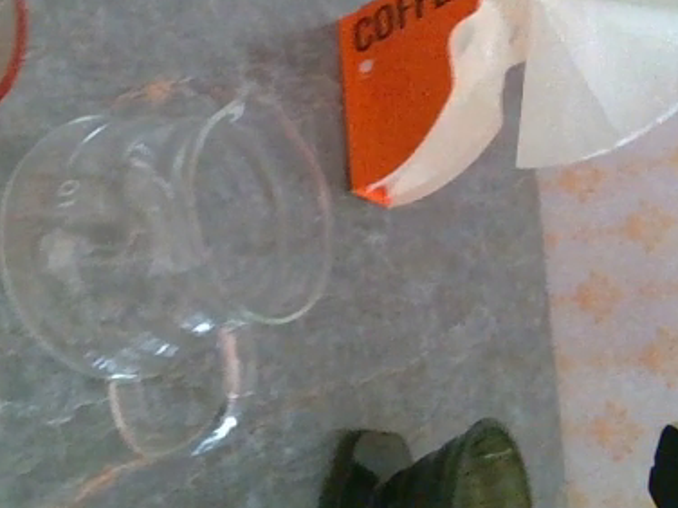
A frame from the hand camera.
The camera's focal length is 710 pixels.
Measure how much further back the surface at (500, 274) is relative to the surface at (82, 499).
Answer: Around 40 cm.
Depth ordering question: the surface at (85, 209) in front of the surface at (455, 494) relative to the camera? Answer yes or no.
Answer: Yes.
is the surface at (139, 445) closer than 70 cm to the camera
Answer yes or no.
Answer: Yes.
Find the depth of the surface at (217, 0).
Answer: Around 39 cm.
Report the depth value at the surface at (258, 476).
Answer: Around 36 cm.
